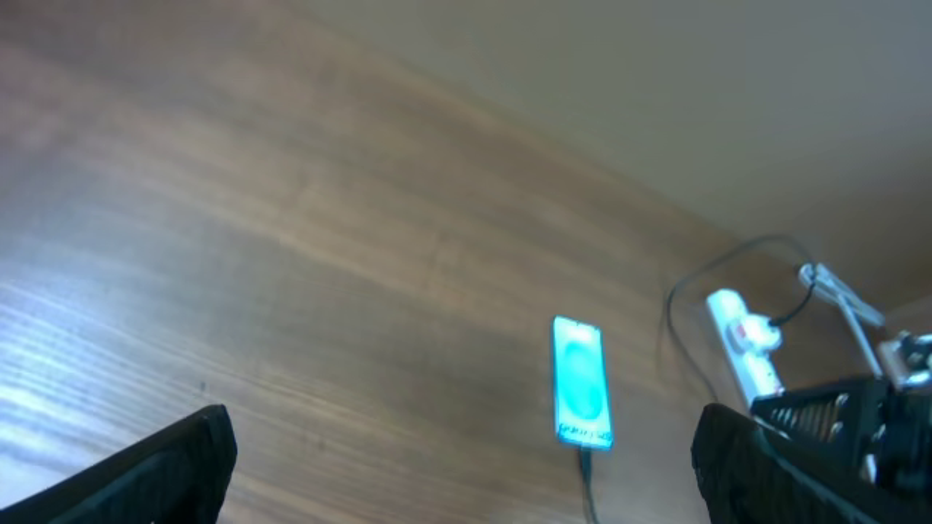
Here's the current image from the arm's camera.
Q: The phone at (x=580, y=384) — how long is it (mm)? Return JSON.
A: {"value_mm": 144}
